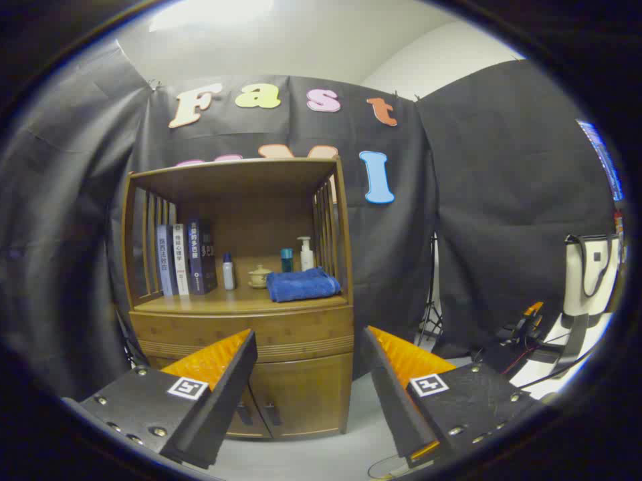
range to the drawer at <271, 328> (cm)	41
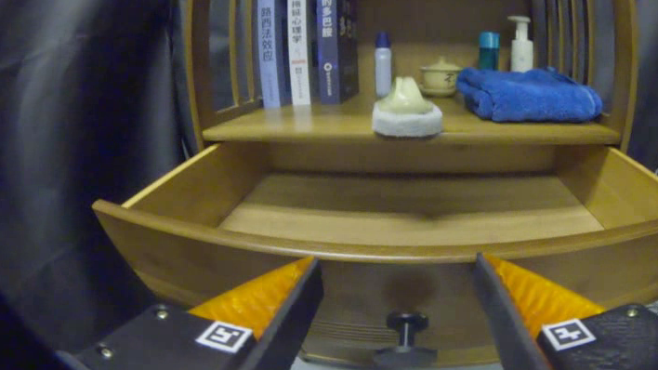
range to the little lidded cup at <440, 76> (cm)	46
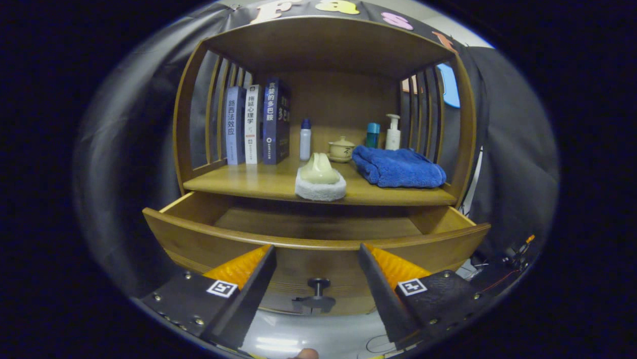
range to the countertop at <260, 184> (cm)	27
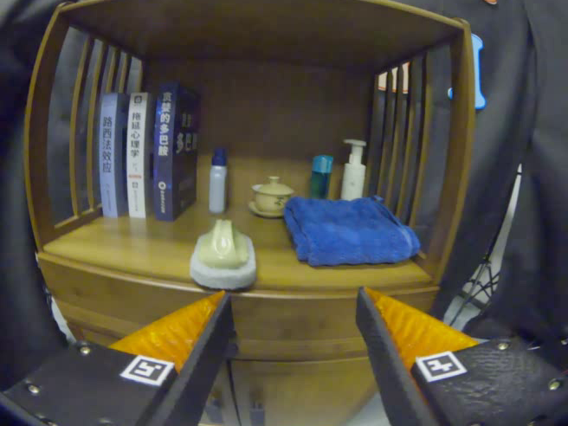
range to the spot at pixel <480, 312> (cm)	98
